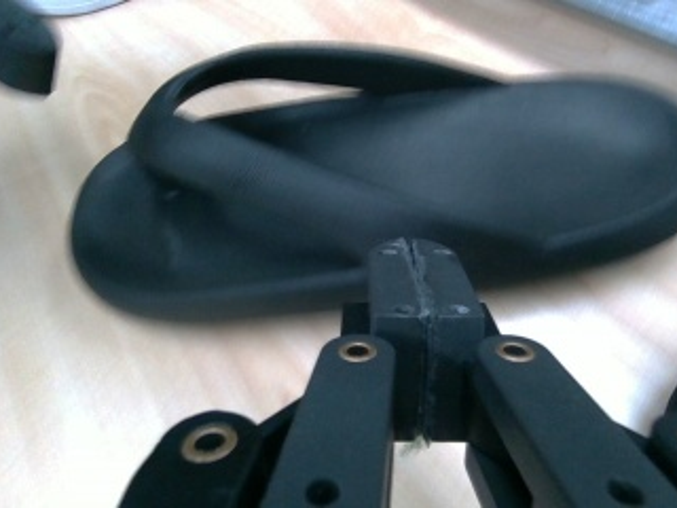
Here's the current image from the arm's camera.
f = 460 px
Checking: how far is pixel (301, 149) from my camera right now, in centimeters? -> approx. 21.8 cm
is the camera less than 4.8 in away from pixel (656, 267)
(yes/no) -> no
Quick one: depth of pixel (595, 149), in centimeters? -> approx. 17.4 cm
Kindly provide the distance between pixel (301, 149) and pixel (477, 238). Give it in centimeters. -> approx. 10.2 cm
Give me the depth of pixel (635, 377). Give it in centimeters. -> approx. 14.7 cm
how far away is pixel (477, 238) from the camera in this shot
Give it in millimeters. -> approx. 151 mm
